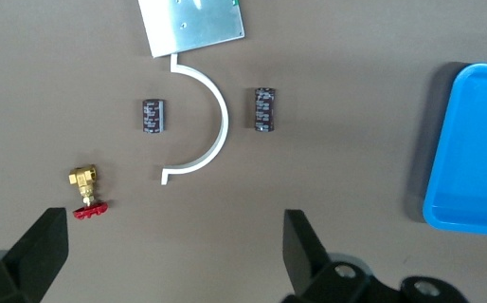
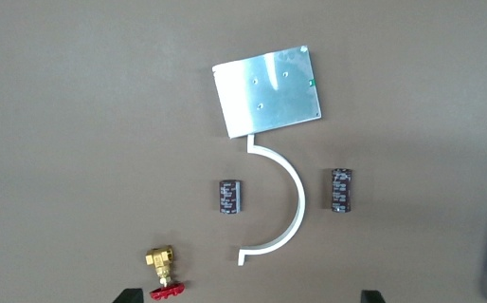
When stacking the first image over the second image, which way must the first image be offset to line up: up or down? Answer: down
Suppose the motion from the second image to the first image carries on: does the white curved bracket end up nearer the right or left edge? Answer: left
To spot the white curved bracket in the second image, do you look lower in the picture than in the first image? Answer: yes
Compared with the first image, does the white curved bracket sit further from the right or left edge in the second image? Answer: left
